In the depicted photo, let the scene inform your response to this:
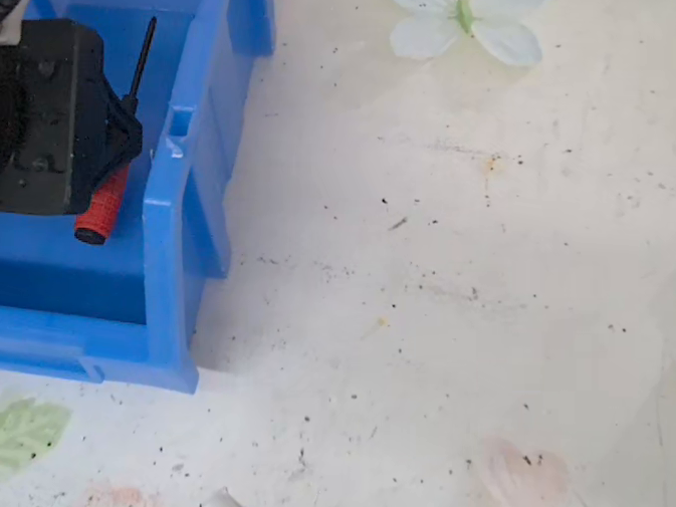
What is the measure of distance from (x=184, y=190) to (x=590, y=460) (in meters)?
0.20

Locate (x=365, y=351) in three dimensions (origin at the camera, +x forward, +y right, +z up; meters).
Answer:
(0.318, 0.011, -0.042)

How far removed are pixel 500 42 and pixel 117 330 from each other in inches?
10.60

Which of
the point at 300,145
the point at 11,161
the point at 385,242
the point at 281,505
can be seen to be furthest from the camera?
the point at 300,145

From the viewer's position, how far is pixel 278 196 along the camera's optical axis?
353mm

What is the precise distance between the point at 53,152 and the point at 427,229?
18.9 centimetres

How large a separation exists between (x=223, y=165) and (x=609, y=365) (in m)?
0.20

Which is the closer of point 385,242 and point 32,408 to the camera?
point 32,408

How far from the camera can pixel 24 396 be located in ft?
1.01

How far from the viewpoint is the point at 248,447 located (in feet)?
0.98

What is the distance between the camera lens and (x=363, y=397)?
310 millimetres

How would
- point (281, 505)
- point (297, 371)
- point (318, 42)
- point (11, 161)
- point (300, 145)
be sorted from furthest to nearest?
point (318, 42) → point (300, 145) → point (297, 371) → point (281, 505) → point (11, 161)

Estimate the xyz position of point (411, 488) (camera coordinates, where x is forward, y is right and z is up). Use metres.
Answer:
(0.295, 0.029, -0.091)

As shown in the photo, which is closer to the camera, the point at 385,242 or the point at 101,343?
the point at 101,343

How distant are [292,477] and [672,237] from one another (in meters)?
0.21

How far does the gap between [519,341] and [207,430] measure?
0.15 m

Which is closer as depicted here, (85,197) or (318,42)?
(85,197)

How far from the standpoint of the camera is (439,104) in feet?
1.24

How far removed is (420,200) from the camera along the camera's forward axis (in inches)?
13.90

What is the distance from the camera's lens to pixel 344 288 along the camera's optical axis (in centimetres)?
33.2

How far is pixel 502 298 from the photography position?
1.087 feet

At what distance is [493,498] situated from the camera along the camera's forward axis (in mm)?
294

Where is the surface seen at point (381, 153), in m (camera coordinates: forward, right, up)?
(0.365, 0.022, 0.052)
